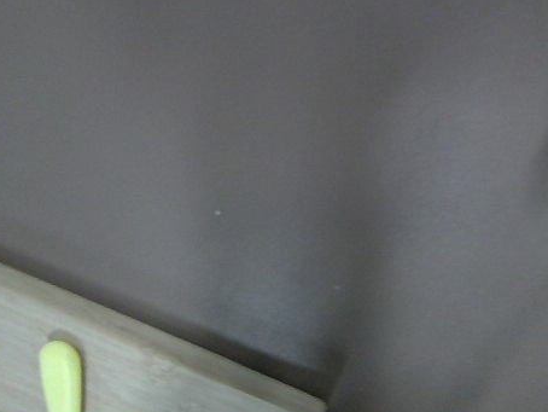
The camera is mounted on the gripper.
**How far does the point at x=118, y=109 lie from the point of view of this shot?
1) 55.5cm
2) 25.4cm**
2) 25.4cm

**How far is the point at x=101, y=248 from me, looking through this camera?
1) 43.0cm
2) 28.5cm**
2) 28.5cm

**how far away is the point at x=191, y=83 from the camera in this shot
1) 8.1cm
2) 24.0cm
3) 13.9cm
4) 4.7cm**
2) 24.0cm

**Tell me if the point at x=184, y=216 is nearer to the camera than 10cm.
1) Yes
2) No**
2) No

